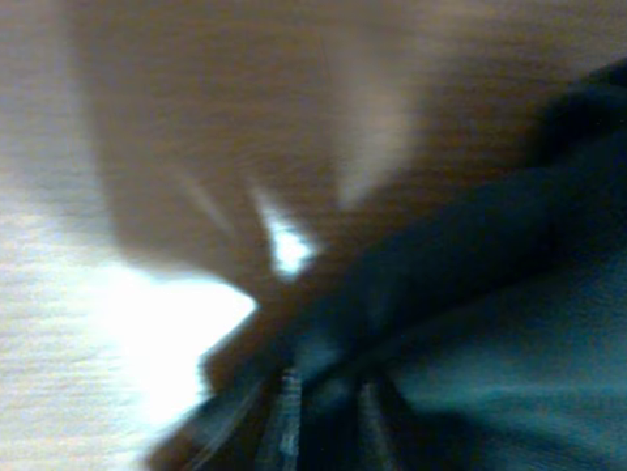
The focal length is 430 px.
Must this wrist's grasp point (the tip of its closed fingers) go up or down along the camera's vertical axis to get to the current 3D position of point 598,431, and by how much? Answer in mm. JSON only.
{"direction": "down", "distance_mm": 20}

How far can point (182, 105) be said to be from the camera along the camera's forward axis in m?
0.09

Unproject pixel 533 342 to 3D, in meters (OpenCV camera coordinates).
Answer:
(0.049, 0.024, 0.093)

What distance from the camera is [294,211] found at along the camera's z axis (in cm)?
10.2

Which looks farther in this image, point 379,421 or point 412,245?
point 412,245

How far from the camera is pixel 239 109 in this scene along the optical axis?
0.09 meters

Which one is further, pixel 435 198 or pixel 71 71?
pixel 435 198

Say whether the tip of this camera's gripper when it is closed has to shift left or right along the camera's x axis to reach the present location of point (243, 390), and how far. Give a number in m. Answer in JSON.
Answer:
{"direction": "left", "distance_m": 0.020}

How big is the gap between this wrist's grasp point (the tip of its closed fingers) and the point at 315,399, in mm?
16

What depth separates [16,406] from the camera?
0.363 ft

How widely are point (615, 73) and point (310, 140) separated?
75 mm

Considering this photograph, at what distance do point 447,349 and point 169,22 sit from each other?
9.2cm

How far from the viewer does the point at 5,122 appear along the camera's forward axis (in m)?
0.09

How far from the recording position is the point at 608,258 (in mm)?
86

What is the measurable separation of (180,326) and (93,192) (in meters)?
0.04

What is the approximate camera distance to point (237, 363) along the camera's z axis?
0.12m

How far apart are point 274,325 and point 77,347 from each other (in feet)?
0.16

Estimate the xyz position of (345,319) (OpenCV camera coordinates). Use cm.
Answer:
(0.8, 2.1, 10.7)

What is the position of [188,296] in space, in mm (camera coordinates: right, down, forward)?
(-31, 15, 106)

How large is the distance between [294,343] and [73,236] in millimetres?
58

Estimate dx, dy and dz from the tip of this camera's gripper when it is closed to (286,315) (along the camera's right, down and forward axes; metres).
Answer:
(-0.008, -0.013, 0.018)

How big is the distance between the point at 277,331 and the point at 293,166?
1.77 inches

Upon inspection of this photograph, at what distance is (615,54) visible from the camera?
99 millimetres

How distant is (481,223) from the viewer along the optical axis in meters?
0.10

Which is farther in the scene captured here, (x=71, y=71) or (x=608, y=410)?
(x=608, y=410)
